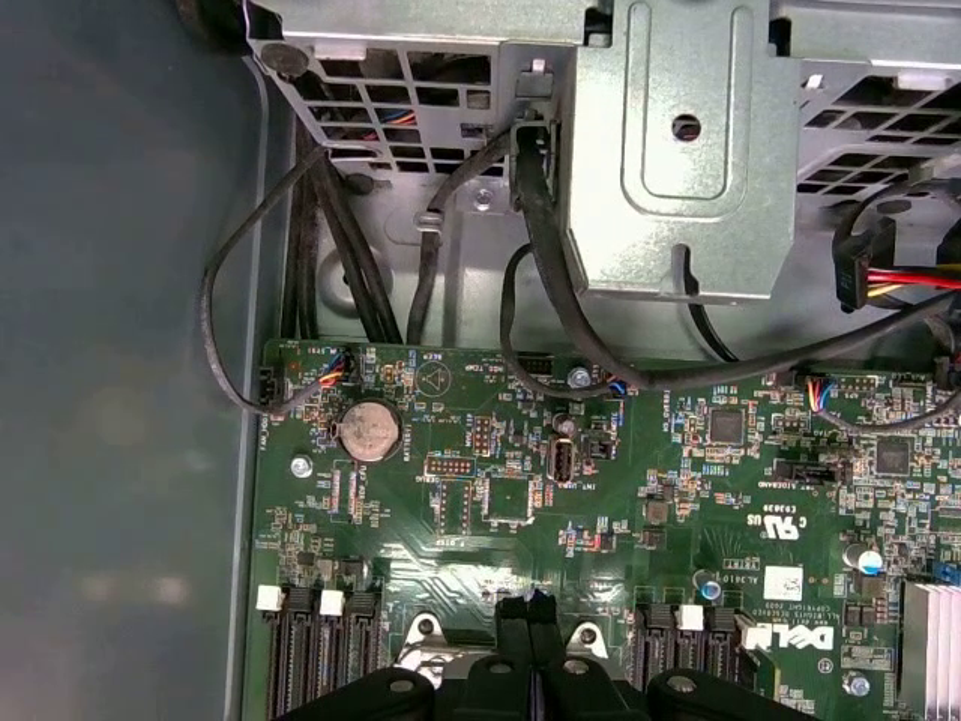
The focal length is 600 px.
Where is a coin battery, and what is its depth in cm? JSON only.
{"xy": [368, 430], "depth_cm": 20.0}
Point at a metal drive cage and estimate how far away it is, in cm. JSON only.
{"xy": [661, 150], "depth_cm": 12.5}
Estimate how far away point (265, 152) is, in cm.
20.0
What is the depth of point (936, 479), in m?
0.203
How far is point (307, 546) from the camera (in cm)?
20.6
